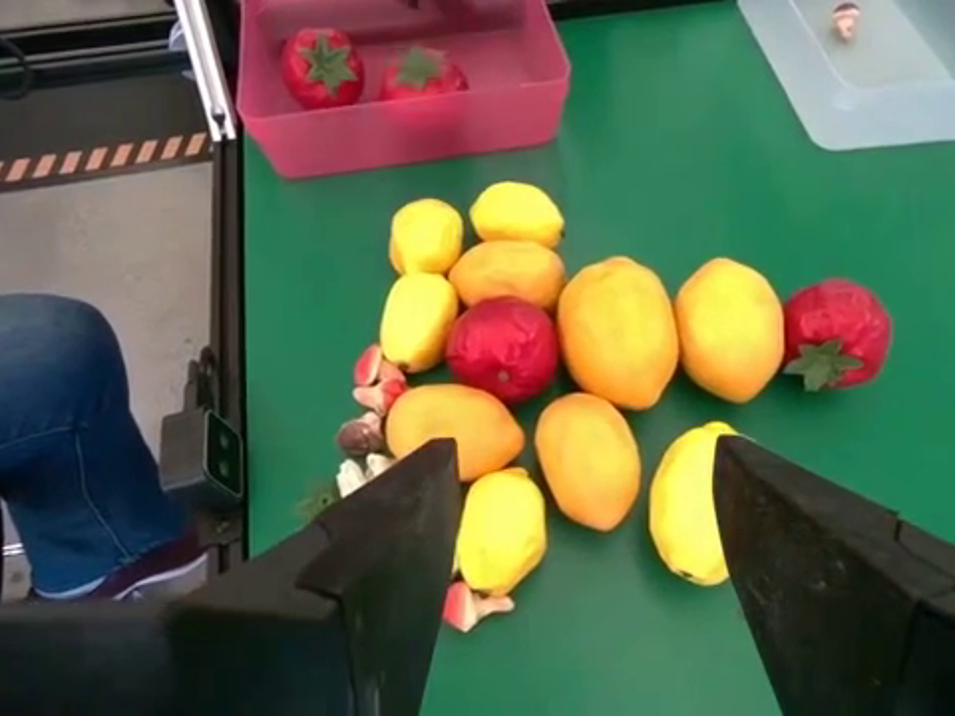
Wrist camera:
**Does the fruit seen at (619, 337) stay within the width that fits between gripper fingers opened to 2 inches? True or false?**
False

**Relative to the red strawberry seen at (836, 315), is the fruit seen at (619, 337) on the left or the right in the image?**
Left

**Does the red strawberry seen at (836, 315) have a width below 1 inch? True or false?**
False

